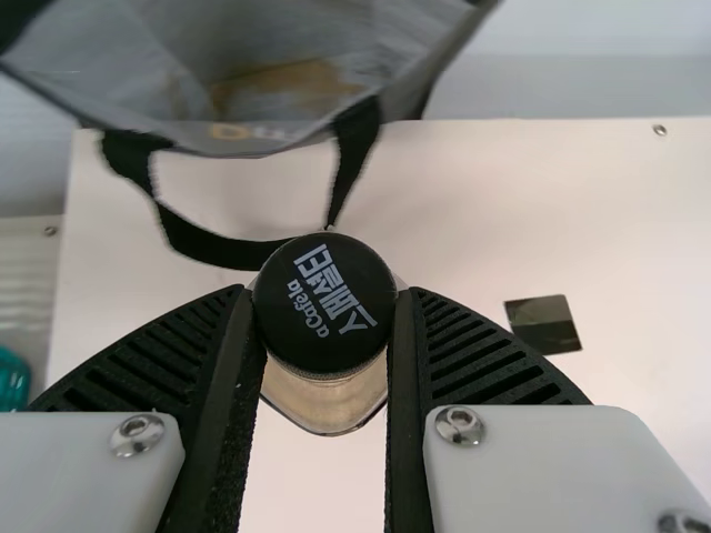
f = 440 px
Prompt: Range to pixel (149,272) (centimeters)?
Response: 34.4 centimeters.

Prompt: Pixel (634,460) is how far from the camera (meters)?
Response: 0.062 meters.

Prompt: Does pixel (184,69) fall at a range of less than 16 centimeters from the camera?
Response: No.

